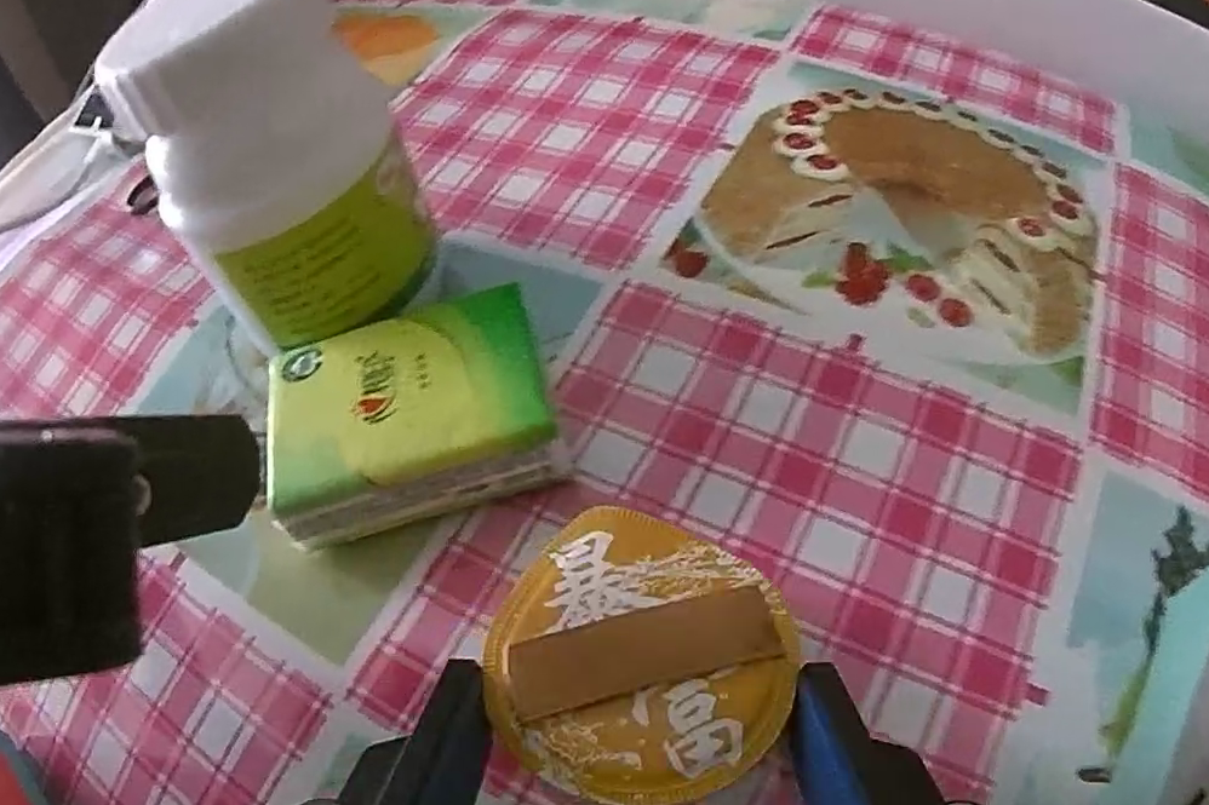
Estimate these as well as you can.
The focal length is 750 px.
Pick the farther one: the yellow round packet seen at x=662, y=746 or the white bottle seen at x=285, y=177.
the white bottle
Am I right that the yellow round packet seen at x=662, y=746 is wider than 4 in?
no
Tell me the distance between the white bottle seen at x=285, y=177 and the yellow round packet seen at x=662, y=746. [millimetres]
126 mm
